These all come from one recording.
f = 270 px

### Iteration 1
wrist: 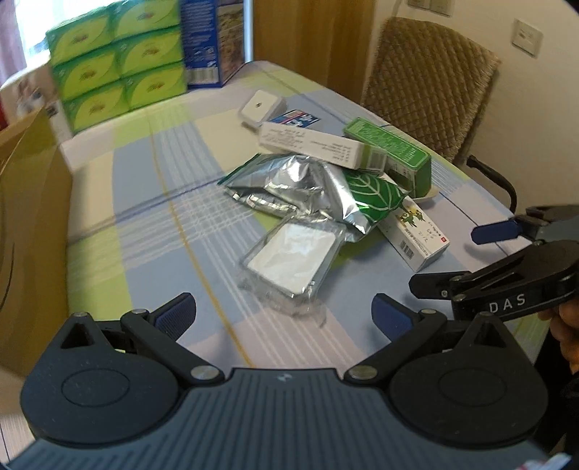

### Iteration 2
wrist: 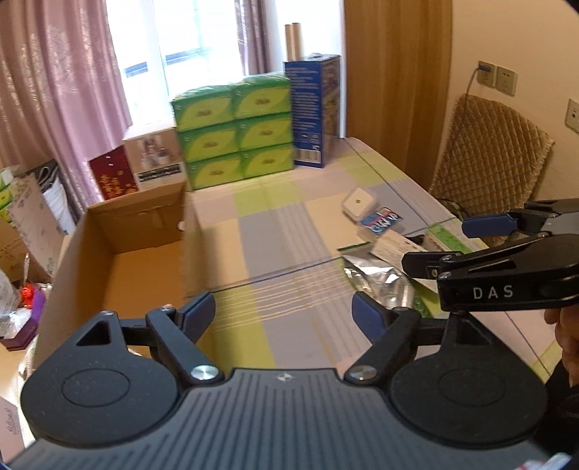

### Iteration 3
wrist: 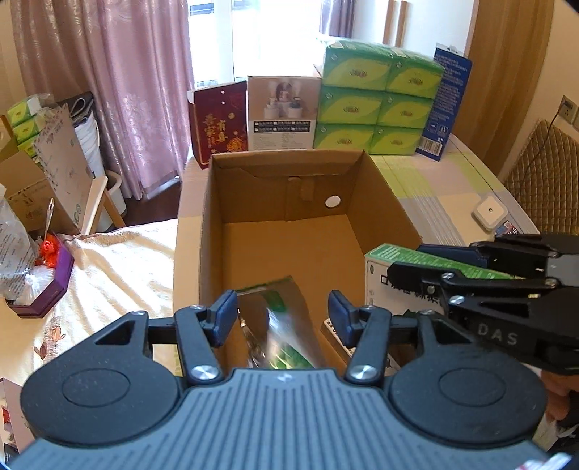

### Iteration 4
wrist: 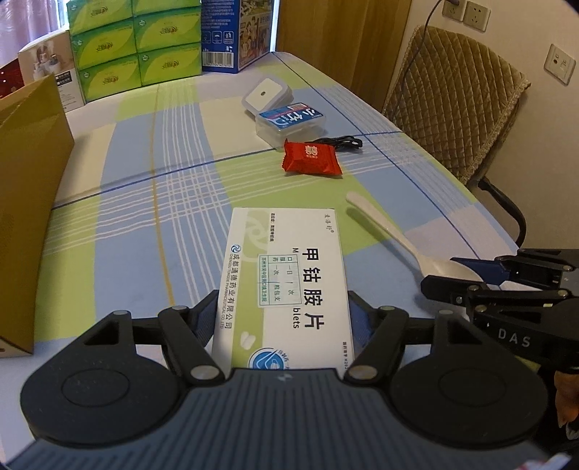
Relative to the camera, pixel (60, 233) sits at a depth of 22 cm.
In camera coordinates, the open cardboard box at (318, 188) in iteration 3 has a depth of 39 cm.
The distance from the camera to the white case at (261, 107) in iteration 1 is 37 cm.
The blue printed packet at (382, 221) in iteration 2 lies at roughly 47 cm from the camera.
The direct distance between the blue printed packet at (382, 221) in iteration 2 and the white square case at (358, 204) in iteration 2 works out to 6 cm.
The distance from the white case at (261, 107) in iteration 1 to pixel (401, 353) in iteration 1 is 37 cm.
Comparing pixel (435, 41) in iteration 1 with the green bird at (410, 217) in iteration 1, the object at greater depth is pixel (435, 41) in iteration 1.
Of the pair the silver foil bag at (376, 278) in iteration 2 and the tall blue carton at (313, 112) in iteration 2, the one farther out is the tall blue carton.
